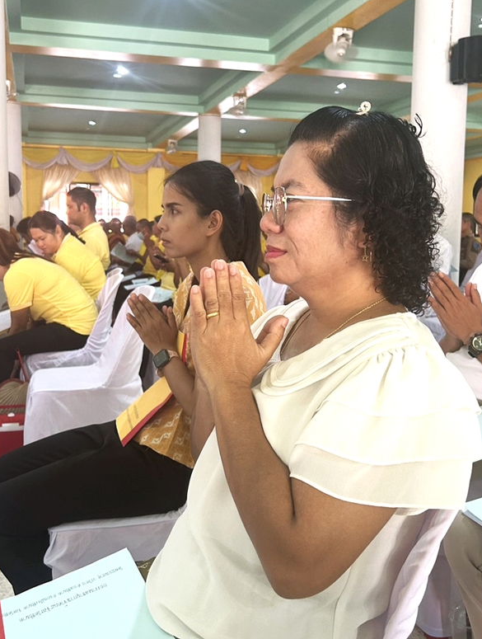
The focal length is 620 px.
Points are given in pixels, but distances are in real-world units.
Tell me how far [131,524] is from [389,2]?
4.93m

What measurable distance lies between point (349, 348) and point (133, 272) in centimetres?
565

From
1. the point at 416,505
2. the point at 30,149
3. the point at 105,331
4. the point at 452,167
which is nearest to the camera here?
the point at 416,505

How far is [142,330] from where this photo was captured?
5.09ft

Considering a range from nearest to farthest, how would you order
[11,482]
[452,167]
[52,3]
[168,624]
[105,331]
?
1. [168,624]
2. [11,482]
3. [105,331]
4. [452,167]
5. [52,3]

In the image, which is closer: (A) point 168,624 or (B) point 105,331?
(A) point 168,624

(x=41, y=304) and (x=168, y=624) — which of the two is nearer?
(x=168, y=624)

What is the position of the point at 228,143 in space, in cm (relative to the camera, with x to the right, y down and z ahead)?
(-29, -413, 1451)

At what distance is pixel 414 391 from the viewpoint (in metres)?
0.73

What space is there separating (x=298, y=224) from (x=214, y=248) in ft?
2.79

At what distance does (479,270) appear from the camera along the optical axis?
1974 millimetres

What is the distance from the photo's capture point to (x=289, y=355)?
1.03 metres

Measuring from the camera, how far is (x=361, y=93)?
9328 mm

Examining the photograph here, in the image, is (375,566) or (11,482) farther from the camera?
(11,482)

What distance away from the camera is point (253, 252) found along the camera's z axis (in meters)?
1.84

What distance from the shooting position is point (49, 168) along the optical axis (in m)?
13.2

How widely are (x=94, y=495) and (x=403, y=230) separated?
968 millimetres

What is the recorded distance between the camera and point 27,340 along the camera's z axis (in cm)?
330

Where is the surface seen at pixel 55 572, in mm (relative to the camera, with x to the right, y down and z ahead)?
(-435, 593, 1466)

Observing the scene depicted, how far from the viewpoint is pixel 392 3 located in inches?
200

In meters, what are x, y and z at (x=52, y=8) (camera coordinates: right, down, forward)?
(-1.89, -3.11, 6.06)

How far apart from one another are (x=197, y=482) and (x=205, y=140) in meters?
9.77

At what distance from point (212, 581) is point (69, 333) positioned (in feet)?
8.89
